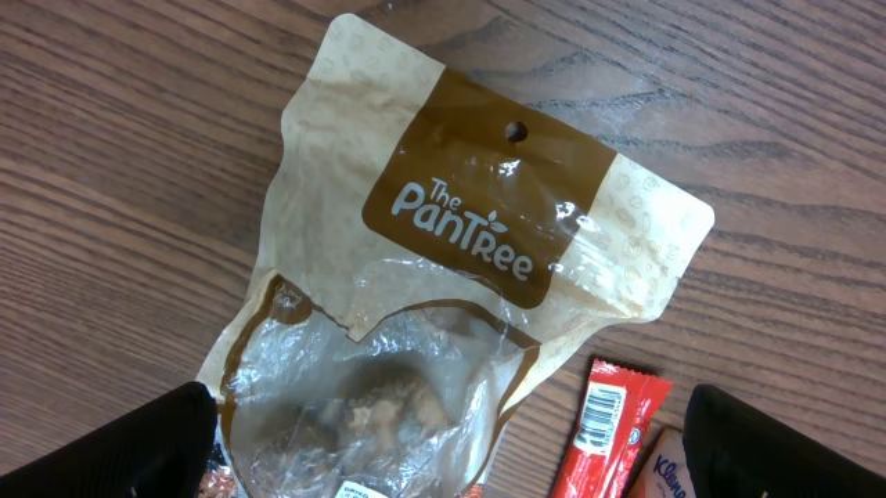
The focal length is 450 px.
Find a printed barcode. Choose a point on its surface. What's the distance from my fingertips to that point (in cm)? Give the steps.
Where the fingertips would meet: at (439, 409), depth ~ 9.5 cm
Printed barcode: at (604, 400), depth ~ 18.9 cm
Forward = object depth - fingertip depth = 18.9 - 9.5 = 9.4 cm
Right of the fingertips ~ 6.9 cm
Down from the fingertips ~ 3.0 cm
Distance = sqrt(forward**2 + right**2 + down**2) = sqrt(9.4**2 + 6.9**2 + 3.0**2) = 12.0 cm
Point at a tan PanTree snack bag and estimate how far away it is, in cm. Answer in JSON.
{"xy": [472, 237], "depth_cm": 15.4}
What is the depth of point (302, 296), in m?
0.179
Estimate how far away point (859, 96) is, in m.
0.159
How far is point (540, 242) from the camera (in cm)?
15.6
